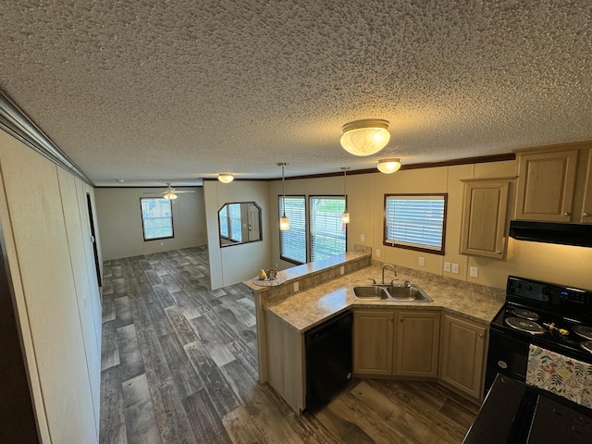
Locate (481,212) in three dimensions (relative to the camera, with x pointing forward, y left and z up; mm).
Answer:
(2523, -1894, 99)

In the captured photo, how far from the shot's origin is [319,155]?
2.35 meters

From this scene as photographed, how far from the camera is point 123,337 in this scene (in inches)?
150

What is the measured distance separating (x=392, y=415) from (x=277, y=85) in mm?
2968

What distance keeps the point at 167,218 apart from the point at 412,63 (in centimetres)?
996

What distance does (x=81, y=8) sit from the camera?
0.44 meters

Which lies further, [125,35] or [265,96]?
[265,96]

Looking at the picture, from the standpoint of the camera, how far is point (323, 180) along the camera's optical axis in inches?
186

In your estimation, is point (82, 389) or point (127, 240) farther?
point (127, 240)

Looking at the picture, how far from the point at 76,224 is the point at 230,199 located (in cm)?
304

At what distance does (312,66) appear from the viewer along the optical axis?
693 mm

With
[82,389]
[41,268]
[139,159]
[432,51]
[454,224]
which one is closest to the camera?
[432,51]

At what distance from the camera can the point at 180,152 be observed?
2.03m

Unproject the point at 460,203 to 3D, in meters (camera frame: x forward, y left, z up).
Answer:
(2.96, -1.97, 0.23)

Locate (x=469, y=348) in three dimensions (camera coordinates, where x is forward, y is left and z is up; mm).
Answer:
(2455, -1724, -1255)

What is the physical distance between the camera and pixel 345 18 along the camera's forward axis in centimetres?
50

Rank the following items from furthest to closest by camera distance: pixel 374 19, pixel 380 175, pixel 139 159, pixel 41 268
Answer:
1. pixel 380 175
2. pixel 139 159
3. pixel 41 268
4. pixel 374 19

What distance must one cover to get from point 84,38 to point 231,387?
319cm

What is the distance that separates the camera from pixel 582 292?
7.26 feet

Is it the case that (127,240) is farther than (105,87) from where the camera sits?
Yes

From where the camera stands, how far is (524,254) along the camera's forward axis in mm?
2545

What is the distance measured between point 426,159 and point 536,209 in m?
1.11

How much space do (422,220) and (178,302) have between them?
15.4 ft
